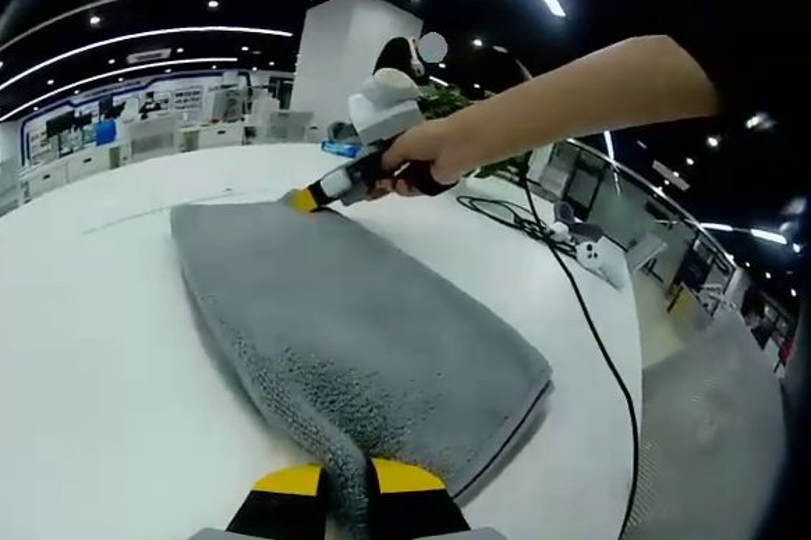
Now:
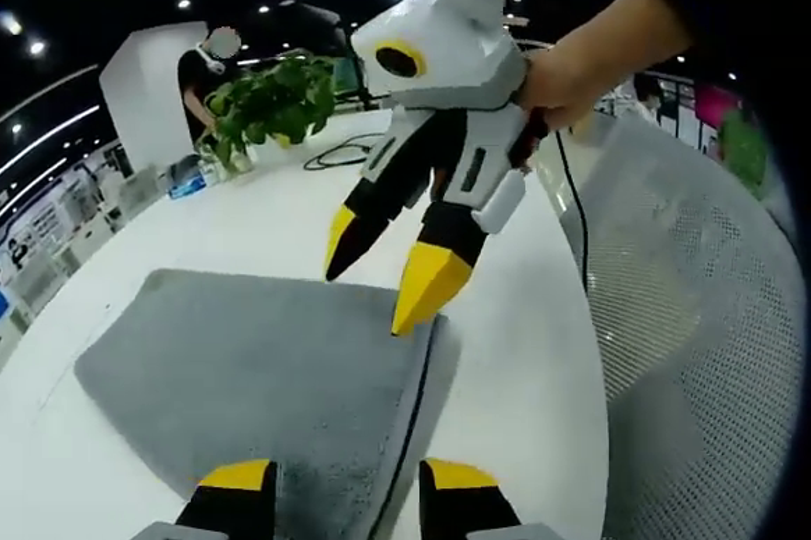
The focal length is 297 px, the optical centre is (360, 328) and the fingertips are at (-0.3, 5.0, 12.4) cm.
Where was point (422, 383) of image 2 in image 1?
[518, 426]
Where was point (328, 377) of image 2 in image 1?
[448, 367]
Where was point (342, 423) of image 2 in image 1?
[445, 414]
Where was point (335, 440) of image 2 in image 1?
[434, 425]
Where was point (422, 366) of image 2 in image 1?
[525, 412]
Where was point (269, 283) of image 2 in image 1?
[413, 262]
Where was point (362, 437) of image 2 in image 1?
[459, 436]
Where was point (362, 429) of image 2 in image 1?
[461, 429]
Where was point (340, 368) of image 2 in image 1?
[461, 367]
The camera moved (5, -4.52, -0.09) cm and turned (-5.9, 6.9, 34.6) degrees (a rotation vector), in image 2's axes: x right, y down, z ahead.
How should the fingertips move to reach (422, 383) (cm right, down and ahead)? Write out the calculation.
Match in image 1: (518, 426)
Lens distortion: large, but it mostly cancels out here
Corrected for the turn = (518, 426) rotated by (5.9, -6.9, -34.6) degrees = (492, 302)
Shift in y = 302 - 383 = -81 px
Pixels from centre = 302 - 328 = -26 px
Depth = (focal length · move down - pixels from centre · move ahead) / shift = (297 · (-4.52) - (-26) · (-0.09)) / (-81) = (-1342.44 - 2.34) / (-81) = -1344.78 / (-81) = 16.6 cm
Right of the camera ≈ 3.6 cm
Down from the camera ≈ 3.1 cm
From the fingertips = (right, down, depth) - fingertips = (3.6, 3.1, 16.6) - (-0.3, 5.0, 12.4) = (3.9, -1.9, 4.2) cm
Between the fingers? no
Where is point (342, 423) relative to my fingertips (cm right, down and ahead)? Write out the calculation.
Match in image 1: (445, 414)
Lens distortion: too large to triangulate
Depth ≈ 15.5 cm
Right of the camera ≈ -1.0 cm
Down from the camera ≈ 5.2 cm
From the fingertips = (right, down, depth) - fingertips = (-1.0, 5.2, 15.5) - (-0.3, 5.0, 12.4) = (-0.7, 0.2, 3.1) cm
Between the fingers? no
